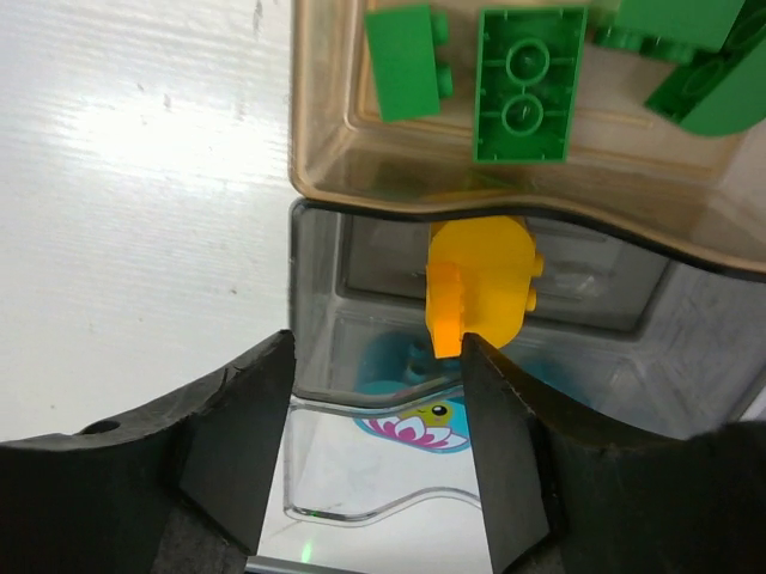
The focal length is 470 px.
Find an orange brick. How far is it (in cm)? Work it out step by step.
Position in the image: (481, 285)
Edge pixels: (426, 287), (533, 287)
Size in the image = 533 - 426 = 107 px
True size ≈ 4.0 cm
Distance from the camera = focal length · true size / size in the image = 470 · 4.0 / 107 = 17.6 cm
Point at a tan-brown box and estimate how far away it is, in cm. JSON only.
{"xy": [359, 156], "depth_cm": 17.9}
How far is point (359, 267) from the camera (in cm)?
21.7
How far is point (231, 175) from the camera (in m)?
0.20
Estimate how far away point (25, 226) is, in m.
0.22
